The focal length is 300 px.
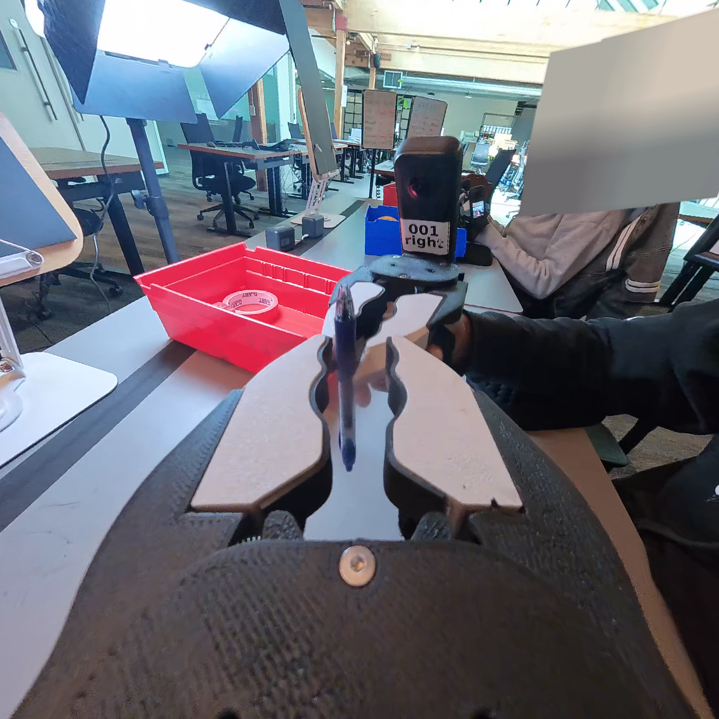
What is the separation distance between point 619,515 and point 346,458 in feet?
1.04

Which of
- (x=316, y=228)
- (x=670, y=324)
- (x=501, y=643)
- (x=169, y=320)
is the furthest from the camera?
(x=316, y=228)

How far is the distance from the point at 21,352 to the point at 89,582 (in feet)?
6.88

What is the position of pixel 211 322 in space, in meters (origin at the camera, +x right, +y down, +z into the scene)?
(-0.195, -0.049, 0.397)

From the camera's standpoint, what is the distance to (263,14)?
13.30 inches

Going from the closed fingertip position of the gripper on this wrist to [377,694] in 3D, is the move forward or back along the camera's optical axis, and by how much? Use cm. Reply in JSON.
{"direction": "back", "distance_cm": 10.6}

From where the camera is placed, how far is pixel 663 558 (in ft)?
0.88

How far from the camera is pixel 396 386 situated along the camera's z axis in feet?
0.32

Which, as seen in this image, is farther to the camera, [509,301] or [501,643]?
[509,301]

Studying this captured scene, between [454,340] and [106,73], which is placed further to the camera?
[106,73]

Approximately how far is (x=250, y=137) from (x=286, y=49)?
5548mm

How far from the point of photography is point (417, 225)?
0.777 feet

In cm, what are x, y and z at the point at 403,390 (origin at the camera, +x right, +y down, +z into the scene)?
(1.4, 1.0, 9.5)

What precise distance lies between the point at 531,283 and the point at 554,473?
3.419 feet

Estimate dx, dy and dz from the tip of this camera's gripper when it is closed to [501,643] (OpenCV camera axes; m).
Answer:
(0.020, 0.049, -0.102)

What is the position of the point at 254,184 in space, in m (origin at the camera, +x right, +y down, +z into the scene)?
(-1.196, -1.990, 3.422)

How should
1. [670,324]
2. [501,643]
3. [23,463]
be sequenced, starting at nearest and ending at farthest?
[501,643], [23,463], [670,324]

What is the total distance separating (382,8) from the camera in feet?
15.63

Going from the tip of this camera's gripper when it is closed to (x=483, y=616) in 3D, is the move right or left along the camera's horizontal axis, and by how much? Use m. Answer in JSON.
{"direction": "right", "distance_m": 0.019}

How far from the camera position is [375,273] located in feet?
0.76

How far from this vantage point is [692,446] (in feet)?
4.53

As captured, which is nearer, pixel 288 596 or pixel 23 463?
pixel 288 596

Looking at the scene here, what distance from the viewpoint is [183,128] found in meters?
2.93

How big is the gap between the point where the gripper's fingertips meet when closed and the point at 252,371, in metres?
0.33

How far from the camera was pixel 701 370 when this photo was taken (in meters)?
0.29

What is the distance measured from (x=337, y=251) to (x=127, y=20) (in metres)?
0.57

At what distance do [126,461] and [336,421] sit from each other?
22.2cm
